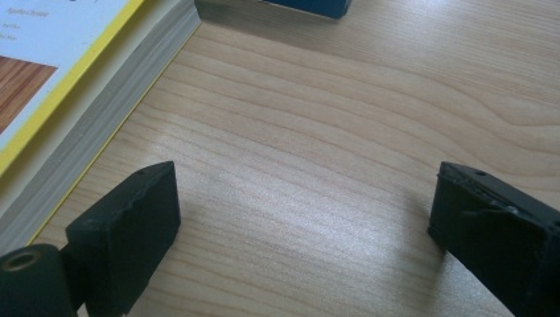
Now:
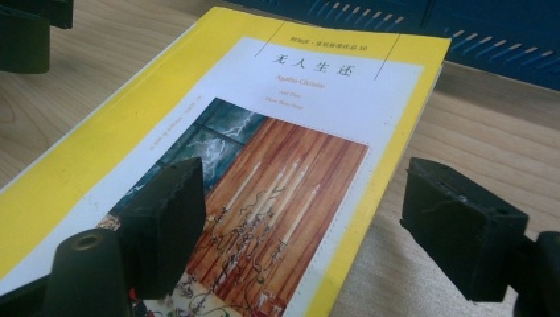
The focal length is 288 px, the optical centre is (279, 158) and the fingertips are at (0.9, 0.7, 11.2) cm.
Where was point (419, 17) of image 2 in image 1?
out of view
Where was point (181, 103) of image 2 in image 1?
out of view
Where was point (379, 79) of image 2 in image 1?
[99, 1]
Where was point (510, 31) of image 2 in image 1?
out of view
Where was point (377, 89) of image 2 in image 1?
[92, 11]
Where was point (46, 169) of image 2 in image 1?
out of view
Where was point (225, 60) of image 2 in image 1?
out of view
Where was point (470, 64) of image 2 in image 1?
out of view
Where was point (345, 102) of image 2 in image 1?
[57, 27]
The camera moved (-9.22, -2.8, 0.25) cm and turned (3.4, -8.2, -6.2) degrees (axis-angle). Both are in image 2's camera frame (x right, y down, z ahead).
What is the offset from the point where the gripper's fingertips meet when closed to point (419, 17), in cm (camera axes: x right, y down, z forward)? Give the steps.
Same point in image 1: out of view, so can't triangulate
Depth ≈ 15.3 cm
Right of the camera = (x − centre x) × depth ÷ focal length = (419 − 279) × 15.3 ÷ 288 = 7.4 cm
Down from the camera = (y − centre y) × depth ÷ focal length = (17 − 158) × 15.3 ÷ 288 = -7.5 cm
From the fingertips = (right, down, depth) − fingertips = (7.4, -7.5, 15.3) − (0.9, 0.7, 11.2) = (6.5, -8.2, 4.1) cm
Between the fingers? no
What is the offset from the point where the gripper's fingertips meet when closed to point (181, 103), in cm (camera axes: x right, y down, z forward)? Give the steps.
Same point in image 1: out of view, so can't triangulate
Depth ≈ 14.2 cm
Right of the camera = (x − centre x) × depth ÷ focal length = (181 − 279) × 14.2 ÷ 288 = -4.8 cm
Down from the camera = (y − centre y) × depth ÷ focal length = (103 − 158) × 14.2 ÷ 288 = -2.7 cm
From the fingertips = (right, down, depth) − fingertips = (-4.8, -2.7, 14.2) − (0.9, 0.7, 11.2) = (-5.7, -3.4, 3.0) cm
Between the fingers? no
